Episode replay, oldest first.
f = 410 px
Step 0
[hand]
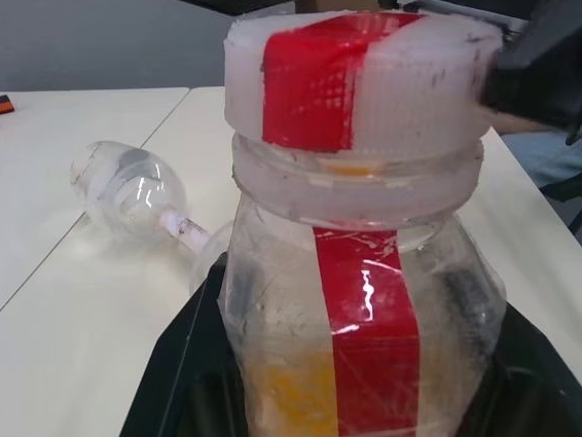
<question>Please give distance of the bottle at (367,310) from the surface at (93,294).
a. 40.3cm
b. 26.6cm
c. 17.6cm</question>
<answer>b.</answer>
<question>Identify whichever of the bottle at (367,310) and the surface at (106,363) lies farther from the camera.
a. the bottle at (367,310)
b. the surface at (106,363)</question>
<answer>b.</answer>
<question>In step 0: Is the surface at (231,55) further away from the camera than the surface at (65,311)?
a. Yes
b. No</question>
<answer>b.</answer>
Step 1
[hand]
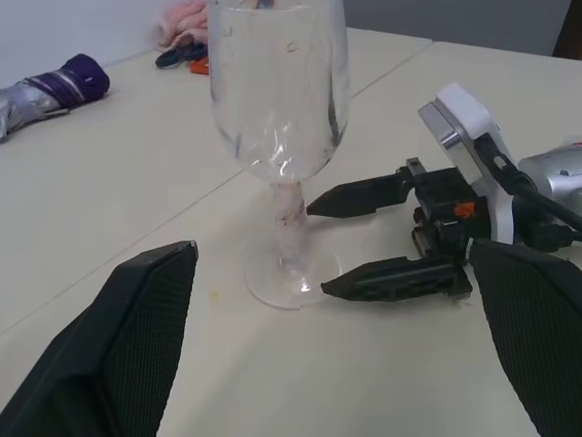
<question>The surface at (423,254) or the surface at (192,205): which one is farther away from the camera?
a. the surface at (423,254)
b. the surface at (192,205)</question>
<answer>b.</answer>
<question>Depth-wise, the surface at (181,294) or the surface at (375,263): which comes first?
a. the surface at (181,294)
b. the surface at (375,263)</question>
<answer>a.</answer>
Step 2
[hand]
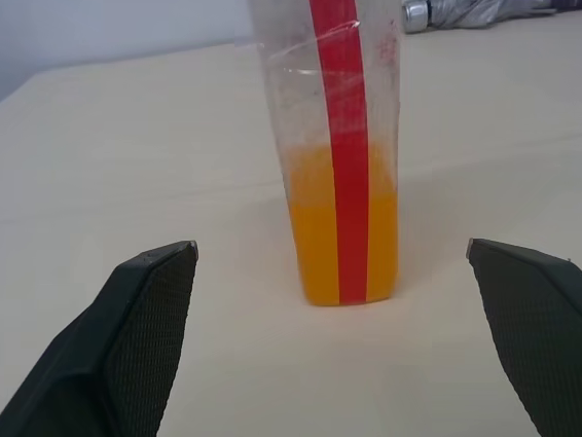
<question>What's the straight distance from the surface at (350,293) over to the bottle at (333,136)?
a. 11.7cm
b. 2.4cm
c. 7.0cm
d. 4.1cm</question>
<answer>c.</answer>
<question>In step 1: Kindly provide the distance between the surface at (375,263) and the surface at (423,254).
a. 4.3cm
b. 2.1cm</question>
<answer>a.</answer>
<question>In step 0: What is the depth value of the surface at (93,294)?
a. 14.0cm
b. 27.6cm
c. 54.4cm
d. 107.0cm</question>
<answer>b.</answer>
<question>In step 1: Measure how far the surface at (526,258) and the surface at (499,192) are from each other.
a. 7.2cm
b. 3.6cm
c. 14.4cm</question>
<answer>c.</answer>
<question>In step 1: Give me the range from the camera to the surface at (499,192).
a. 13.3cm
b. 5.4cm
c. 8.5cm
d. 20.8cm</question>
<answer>d.</answer>
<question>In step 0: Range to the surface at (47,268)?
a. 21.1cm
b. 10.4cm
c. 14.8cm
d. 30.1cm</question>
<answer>d.</answer>
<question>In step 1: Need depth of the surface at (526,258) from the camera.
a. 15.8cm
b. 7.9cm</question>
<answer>b.</answer>
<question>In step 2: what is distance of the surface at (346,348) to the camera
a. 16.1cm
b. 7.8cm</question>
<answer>a.</answer>
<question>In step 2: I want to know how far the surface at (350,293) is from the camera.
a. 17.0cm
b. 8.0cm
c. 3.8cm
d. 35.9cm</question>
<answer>a.</answer>
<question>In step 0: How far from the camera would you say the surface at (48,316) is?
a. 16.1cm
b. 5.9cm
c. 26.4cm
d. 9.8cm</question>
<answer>c.</answer>
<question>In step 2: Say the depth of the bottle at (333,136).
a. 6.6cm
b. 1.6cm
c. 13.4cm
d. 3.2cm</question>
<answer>c.</answer>
